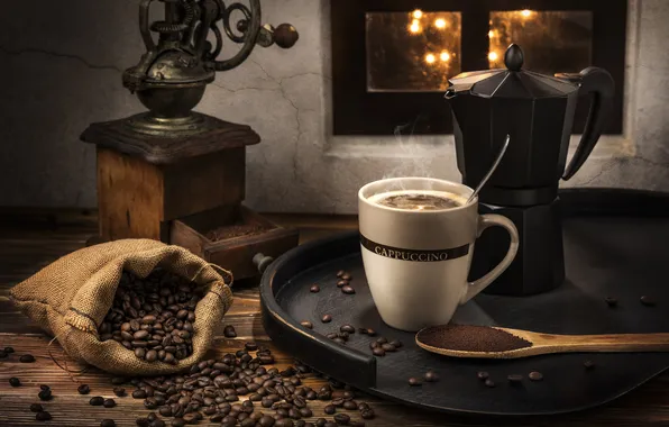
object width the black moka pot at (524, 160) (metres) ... 0.10
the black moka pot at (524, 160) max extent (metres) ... 0.19
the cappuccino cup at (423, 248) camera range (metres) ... 1.23
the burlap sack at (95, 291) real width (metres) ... 0.10
